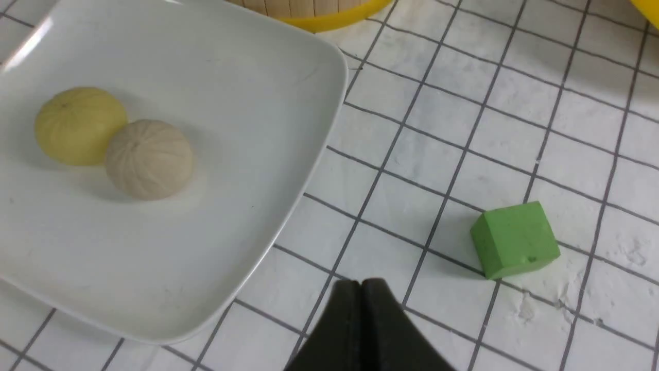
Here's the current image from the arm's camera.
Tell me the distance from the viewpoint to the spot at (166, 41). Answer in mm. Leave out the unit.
362
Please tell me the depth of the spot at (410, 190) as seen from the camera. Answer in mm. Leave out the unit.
319
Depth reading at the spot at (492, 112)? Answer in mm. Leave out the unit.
344
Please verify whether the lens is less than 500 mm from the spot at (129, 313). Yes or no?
yes
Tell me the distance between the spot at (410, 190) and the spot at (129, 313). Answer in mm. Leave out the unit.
191
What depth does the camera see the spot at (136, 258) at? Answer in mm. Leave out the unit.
294
